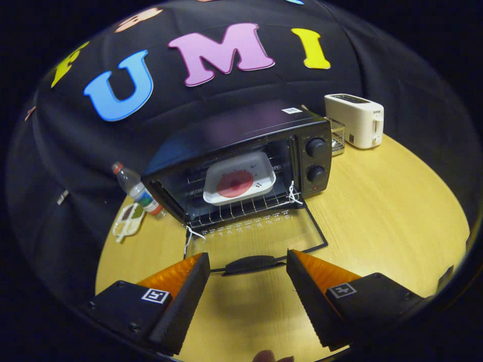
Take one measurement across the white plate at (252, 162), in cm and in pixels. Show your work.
Real span ≈ 15.2 cm
Edge pixels: (203, 187), (273, 169)
Apparent span = √((273 − 203)² + (187 − 169)²) = 72 px
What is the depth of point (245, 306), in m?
0.211
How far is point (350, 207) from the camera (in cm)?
30.2
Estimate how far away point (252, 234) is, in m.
0.324
